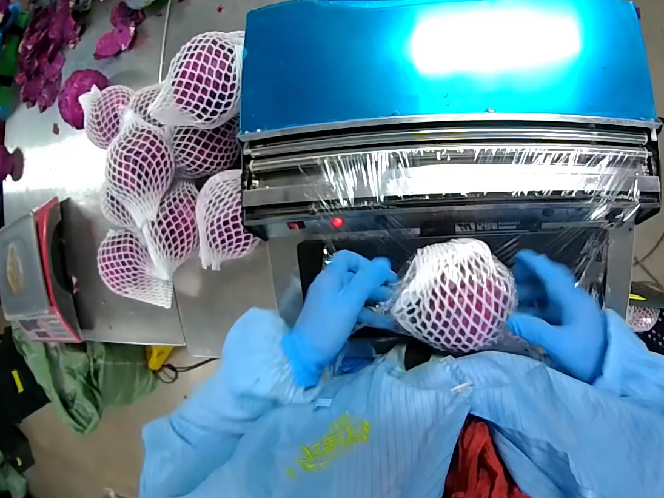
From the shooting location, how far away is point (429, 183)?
36.1cm

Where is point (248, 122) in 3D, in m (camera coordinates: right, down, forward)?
(-0.101, -0.143, 0.406)

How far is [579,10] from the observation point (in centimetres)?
29.5

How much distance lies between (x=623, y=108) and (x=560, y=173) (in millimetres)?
118

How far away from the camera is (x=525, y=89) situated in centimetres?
32.9

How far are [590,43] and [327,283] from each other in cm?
39.6

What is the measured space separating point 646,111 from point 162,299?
2.480 ft

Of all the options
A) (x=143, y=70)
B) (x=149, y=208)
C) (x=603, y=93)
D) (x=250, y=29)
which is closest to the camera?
(x=603, y=93)

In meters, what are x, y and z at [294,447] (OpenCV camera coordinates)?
(-0.036, 0.155, 0.266)

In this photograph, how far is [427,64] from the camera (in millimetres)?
350

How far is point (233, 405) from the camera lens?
32.0 centimetres

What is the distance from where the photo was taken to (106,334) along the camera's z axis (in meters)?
0.709

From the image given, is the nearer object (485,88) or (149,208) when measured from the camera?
(485,88)

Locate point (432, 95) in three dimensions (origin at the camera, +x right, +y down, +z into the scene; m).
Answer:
(0.099, -0.161, 0.354)

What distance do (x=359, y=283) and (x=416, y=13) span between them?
299 mm

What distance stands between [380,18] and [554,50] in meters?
0.197

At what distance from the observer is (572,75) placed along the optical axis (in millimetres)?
310

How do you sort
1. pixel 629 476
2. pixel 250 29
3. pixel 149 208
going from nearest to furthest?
pixel 629 476 → pixel 250 29 → pixel 149 208

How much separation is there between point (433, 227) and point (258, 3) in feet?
1.653

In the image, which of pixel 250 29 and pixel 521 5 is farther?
pixel 250 29

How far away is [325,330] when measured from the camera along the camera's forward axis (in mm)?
322

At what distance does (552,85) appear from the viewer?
1.045 ft

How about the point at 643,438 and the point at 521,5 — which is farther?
the point at 521,5
